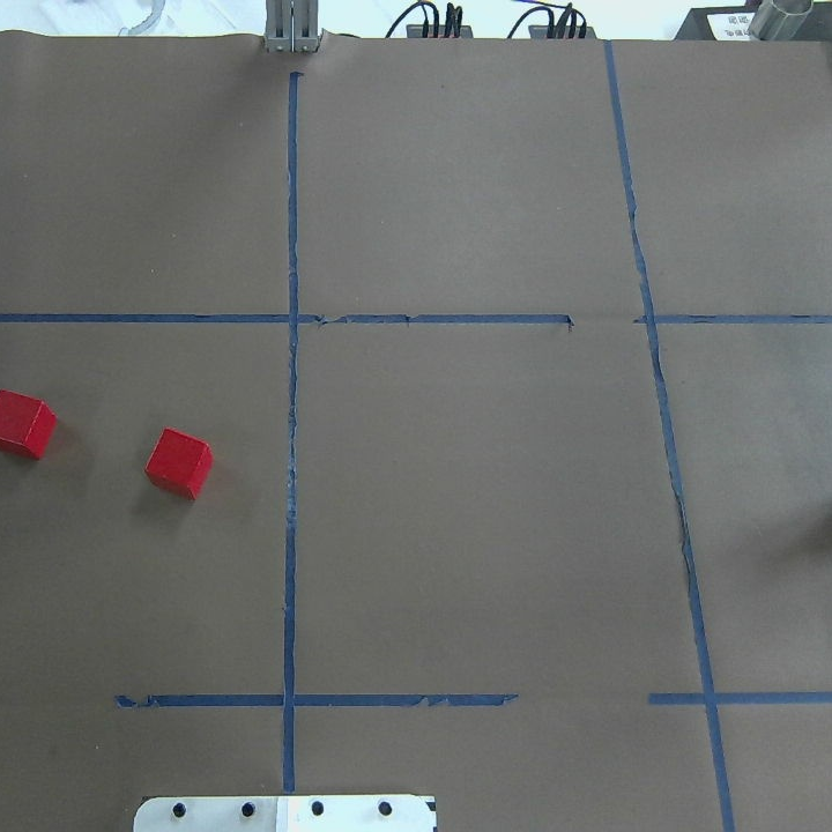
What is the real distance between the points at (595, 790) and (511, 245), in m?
0.574
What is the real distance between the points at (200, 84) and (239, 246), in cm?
24.8
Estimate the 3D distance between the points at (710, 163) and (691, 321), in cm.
22.5
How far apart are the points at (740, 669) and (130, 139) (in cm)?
87.8
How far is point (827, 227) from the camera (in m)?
0.942
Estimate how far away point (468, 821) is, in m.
0.718
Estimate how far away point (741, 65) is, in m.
1.030
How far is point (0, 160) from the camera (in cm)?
96.9
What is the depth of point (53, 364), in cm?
87.7
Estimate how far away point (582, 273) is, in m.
0.925
